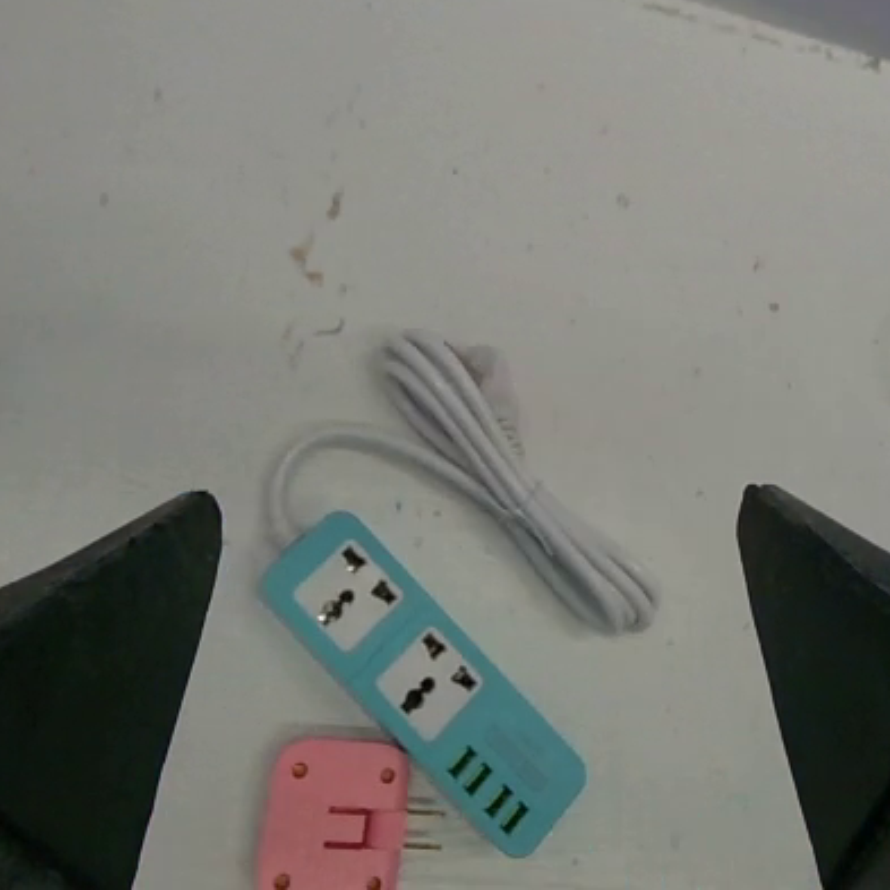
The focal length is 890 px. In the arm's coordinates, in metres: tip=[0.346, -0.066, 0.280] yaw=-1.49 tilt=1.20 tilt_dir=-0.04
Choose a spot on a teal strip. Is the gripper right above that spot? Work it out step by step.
Teal strip: at (404, 644)
Spot straight below the gripper: (333, 599)
Offset right in the picture ≈ 0.030 m
Offset up in the picture ≈ -0.017 m
Picture right, in the arm's axes = (cos(yaw), sin(yaw)) = (cos(-1.49), sin(-1.49)) = (0.081, -0.997)
Picture up, in the arm's axes = (-sin(yaw), cos(yaw)) = (0.997, 0.081)
Move = offset right * picture right + offset up * picture up = 0.030 * (0.081, -0.997) + (-0.017) * (0.997, 0.081) = (-0.015, -0.031) m
Goal = tip + move = (0.346, -0.066) + (-0.015, -0.031) = (0.331, -0.097) m
Length of the move = sqrt((-0.015)^2 + (-0.031)^2) = 0.034 m
Lined up (within 0.02 m)? 0.034 >= 0.02, so no
